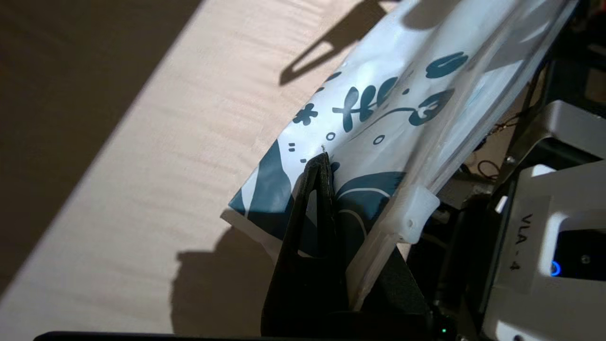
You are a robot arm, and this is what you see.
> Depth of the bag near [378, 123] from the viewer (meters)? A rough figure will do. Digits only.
0.11
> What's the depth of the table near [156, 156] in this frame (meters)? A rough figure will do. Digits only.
0.19
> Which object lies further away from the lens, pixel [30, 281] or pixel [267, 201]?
pixel [30, 281]
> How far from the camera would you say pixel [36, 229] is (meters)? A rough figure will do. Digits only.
0.17
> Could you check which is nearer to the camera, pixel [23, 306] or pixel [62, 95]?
pixel [23, 306]
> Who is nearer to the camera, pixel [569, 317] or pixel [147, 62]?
pixel [147, 62]
